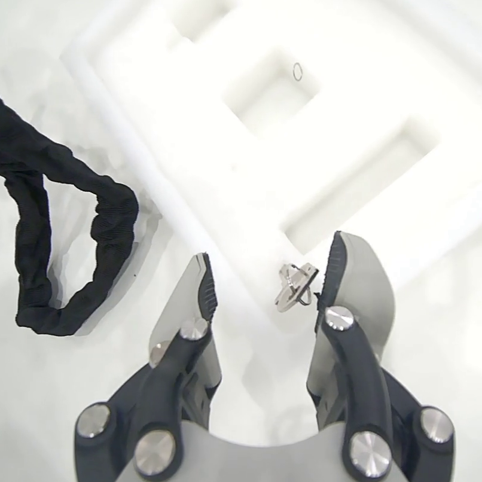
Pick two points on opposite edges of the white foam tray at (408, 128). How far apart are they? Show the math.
True size ≈ 21.5 cm
Edges: (162, 212), (438, 0)
Apparent size = √((438 - 162)² + (212 - 0)²) = 348 px
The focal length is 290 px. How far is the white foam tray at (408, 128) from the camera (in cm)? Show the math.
Depth = focal length · true size / apparent size = 290 · 21.5 / 348 = 17.9 cm
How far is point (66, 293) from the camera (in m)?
0.25
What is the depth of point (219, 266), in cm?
17.0
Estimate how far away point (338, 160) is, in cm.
16.5
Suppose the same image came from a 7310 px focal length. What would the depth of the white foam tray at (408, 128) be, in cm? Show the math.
Depth = focal length · true size / apparent size = 7310 · 21.5 / 348 = 451.6 cm
